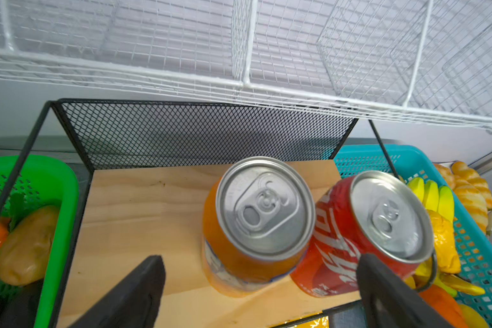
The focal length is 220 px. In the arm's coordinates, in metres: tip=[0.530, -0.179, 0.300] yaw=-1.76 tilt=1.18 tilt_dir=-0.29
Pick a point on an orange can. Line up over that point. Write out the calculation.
Orange can: at (258, 222)
Going straight down, the gripper lands at: (249, 274)
Gap right in the image ≈ 0.002 m
Gap up in the image ≈ 0.020 m
Image right, in the arm's axes = (cos(yaw), sin(yaw)) = (cos(-1.76), sin(-1.76)) = (-0.188, -0.982)
Image up, in the arm's axes = (-sin(yaw), cos(yaw)) = (0.982, -0.188)
Move = gap right × image right + gap up × image up = 0.002 × (-0.188, -0.982) + 0.020 × (0.982, -0.188) = (0.019, -0.006) m
Target = tip + move = (0.530, -0.179) + (0.019, -0.006) = (0.549, -0.185) m
Length of the move = √(0.019² + (-0.006)²) = 0.01992 m
Lined up already (within 0.02 m)? 0.01992 < 0.02, so yes
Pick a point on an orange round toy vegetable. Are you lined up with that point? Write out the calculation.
Orange round toy vegetable: at (435, 295)
Going straight down, the gripper lands at: (249, 274)
Gap right in the image ≈ 0.302 m
Gap up in the image ≈ 0.019 m, ignoring height (the point only appears below the landing spot because of the viewpoint)
Image right, in the arm's axes = (cos(yaw), sin(yaw)) = (cos(-1.76), sin(-1.76)) = (-0.188, -0.982)
Image up, in the arm's axes = (-sin(yaw), cos(yaw)) = (0.982, -0.188)
Move = gap right × image right + gap up × image up = 0.302 × (-0.188, -0.982) + 0.019 × (0.982, -0.188) = (-0.038, -0.300) m
Target = tip + move = (0.530, -0.179) + (-0.038, -0.300) = (0.492, -0.479) m
Length of the move = √((-0.038)² + (-0.300)²) = 0.302 m
Lined up (within 0.02 m)? 0.302 ≥ 0.02, so no
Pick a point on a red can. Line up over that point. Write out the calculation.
Red can: at (373, 217)
Going straight down, the gripper lands at: (249, 274)
Gap right in the image ≈ 0.072 m
Gap up in the image ≈ 0.028 m
Image right, in the arm's axes = (cos(yaw), sin(yaw)) = (cos(-1.76), sin(-1.76)) = (-0.188, -0.982)
Image up, in the arm's axes = (-sin(yaw), cos(yaw)) = (0.982, -0.188)
Move = gap right × image right + gap up × image up = 0.072 × (-0.188, -0.982) + 0.028 × (0.982, -0.188) = (0.014, -0.076) m
Target = tip + move = (0.530, -0.179) + (0.014, -0.076) = (0.544, -0.255) m
Length of the move = √(0.014² + (-0.076)²) = 0.077 m
Lined up already (within 0.02 m)? 0.077 ≥ 0.02, so no
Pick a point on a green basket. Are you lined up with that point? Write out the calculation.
Green basket: at (47, 182)
Going straight down, the gripper lands at: (249, 274)
Gap right in the image ≈ -0.235 m
Gap up in the image ≈ 0.131 m
Image right, in the arm's axes = (cos(yaw), sin(yaw)) = (cos(-1.76), sin(-1.76)) = (-0.188, -0.982)
Image up, in the arm's axes = (-sin(yaw), cos(yaw)) = (0.982, -0.188)
Move = gap right × image right + gap up × image up = -0.235 × (-0.188, -0.982) + 0.131 × (0.982, -0.188) = (0.173, 0.206) m
Target = tip + move = (0.530, -0.179) + (0.173, 0.206) = (0.703, 0.027) m
Length of the move = √(0.173² + 0.206²) = 0.269 m
Lined up (within 0.02 m)? 0.269 ≥ 0.02, so no
